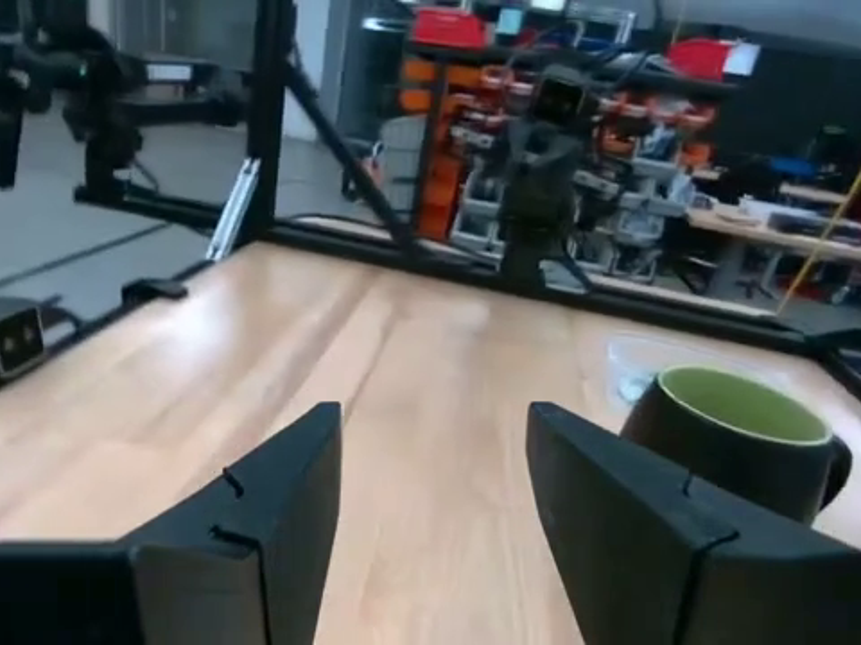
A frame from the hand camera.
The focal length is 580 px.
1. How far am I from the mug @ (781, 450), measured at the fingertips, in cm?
Around 25.0 centimetres, I'd say.
